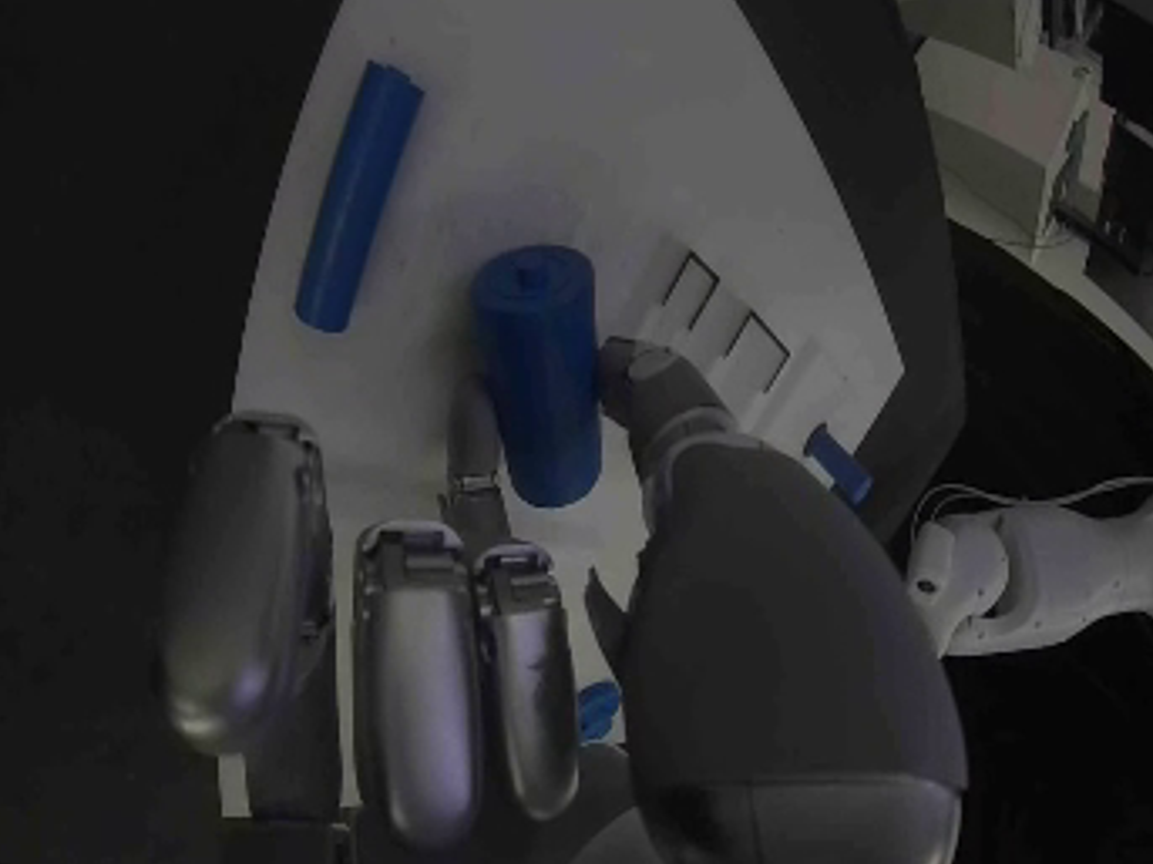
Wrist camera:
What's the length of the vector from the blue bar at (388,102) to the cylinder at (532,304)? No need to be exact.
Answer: Roughly 5 centimetres.
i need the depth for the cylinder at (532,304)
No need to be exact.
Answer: Somewhere near 11 centimetres.
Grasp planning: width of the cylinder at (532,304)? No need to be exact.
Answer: About 3 centimetres across.
